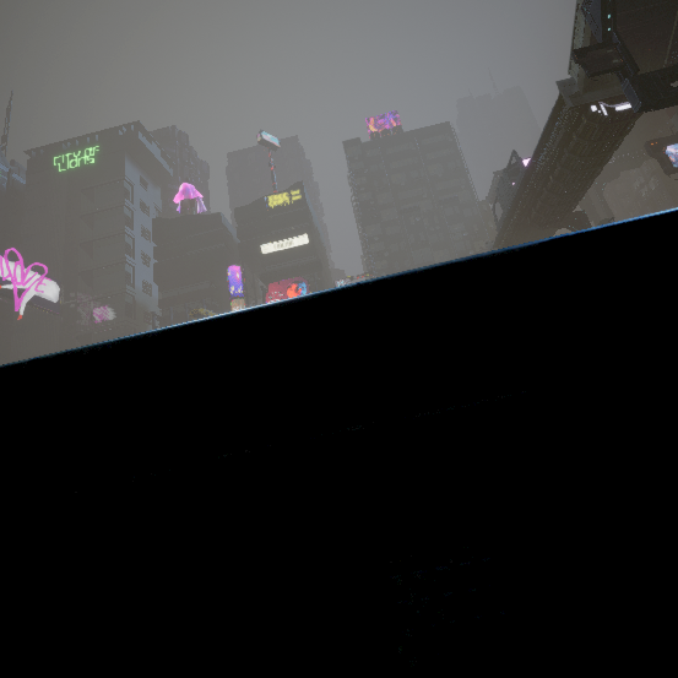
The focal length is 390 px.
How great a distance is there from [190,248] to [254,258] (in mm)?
10847

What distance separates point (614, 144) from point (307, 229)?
44.6 m

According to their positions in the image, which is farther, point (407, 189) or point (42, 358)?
point (407, 189)

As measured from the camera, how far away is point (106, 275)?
7112 centimetres

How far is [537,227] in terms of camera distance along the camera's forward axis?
30850 millimetres

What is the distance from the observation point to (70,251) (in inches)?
2874

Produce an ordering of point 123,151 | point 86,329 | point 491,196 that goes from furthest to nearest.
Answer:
point 123,151, point 86,329, point 491,196

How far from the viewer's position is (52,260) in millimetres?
73137

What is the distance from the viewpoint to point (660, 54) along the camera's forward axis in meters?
18.9

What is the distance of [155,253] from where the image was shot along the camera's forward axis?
212 ft

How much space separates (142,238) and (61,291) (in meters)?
16.7

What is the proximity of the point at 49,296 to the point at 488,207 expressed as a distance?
2890 inches

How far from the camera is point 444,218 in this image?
56758 mm

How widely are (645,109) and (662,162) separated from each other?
814 inches

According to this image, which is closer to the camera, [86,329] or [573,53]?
[573,53]

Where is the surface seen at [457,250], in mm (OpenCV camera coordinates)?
(17300, -12836, 55294)

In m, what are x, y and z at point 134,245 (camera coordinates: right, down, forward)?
(-37.92, -17.60, 74.15)

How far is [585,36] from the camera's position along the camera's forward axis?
18.6 metres

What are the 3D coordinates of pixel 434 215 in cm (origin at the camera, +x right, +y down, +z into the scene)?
(1485, -1913, 5881)

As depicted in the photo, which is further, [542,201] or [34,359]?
[542,201]

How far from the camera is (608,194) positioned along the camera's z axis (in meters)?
68.8

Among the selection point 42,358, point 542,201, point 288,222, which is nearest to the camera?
point 42,358

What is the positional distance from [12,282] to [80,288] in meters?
9.78
